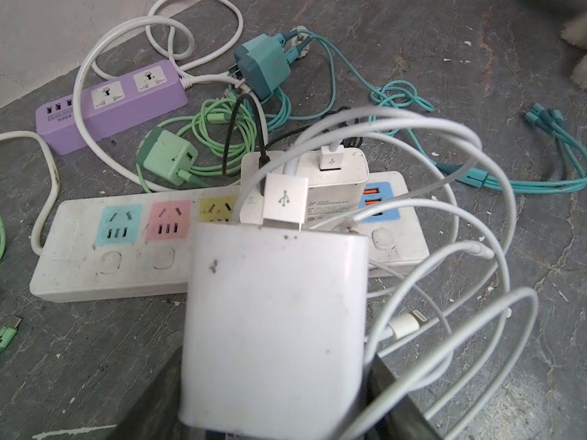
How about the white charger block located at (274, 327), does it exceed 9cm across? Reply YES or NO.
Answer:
NO.
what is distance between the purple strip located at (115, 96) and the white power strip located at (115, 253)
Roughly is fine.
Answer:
19cm.
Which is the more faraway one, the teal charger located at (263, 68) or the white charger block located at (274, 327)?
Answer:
The teal charger.
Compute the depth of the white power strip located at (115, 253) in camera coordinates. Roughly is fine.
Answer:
22cm.
